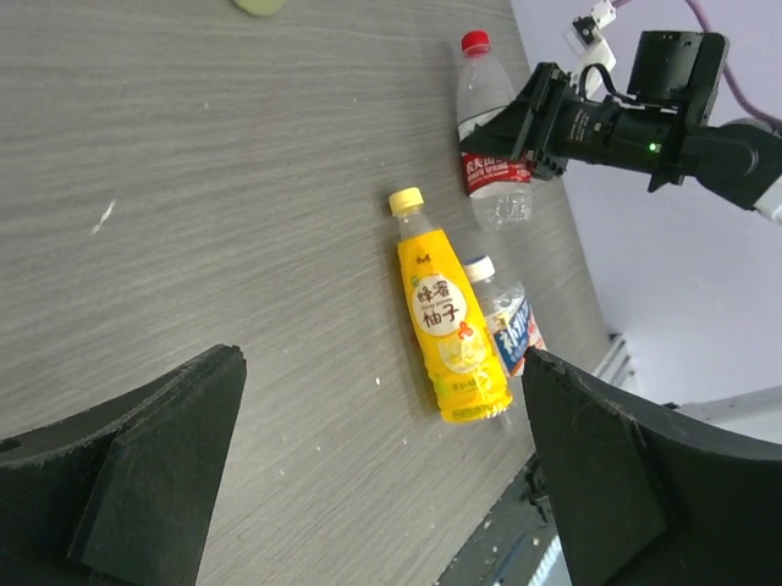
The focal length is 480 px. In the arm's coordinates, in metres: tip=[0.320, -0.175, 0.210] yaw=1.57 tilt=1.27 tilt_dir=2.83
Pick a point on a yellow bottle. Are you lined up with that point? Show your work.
Yellow bottle: pixel (460, 357)
Where the gripper would land if lowered straight down: (151, 389)
Error right in the image ≈ 0.230 m
Error up in the image ≈ 0.035 m
Image right, in the arm's axes = (cos(yaw), sin(yaw)) = (cos(1.57), sin(1.57)) = (0.001, 1.000)
Image up, in the arm's axes = (-sin(yaw), cos(yaw)) = (-1.000, 0.001)
Move = error right × image right + error up × image up = 0.230 × (0.001, 1.000) + 0.035 × (-1.000, 0.001) = (-0.035, 0.230) m
Target = tip + move = (0.320, -0.175) + (-0.035, 0.230) = (0.285, 0.055) m
Length of the move = √((-0.035)² + 0.230²) = 0.233 m
Lined up (within 0.02 m)? 0.233 ≥ 0.02, so no
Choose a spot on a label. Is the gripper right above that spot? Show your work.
Label: pixel (482, 170)
Where the gripper would land if lowered straight down: (151, 389)
Error right in the image ≈ 0.306 m
Error up in the image ≈ 0.251 m
Image right, in the arm's axes = (cos(yaw), sin(yaw)) = (cos(1.57), sin(1.57)) = (0.001, 1.000)
Image up, in the arm's axes = (-sin(yaw), cos(yaw)) = (-1.000, 0.001)
Move = error right × image right + error up × image up = 0.306 × (0.001, 1.000) + 0.251 × (-1.000, 0.001) = (-0.251, 0.306) m
Target = tip + move = (0.320, -0.175) + (-0.251, 0.306) = (0.069, 0.131) m
Length of the move = √((-0.251)² + 0.306²) = 0.396 m
Lined up (within 0.02 m)? 0.396 ≥ 0.02, so no
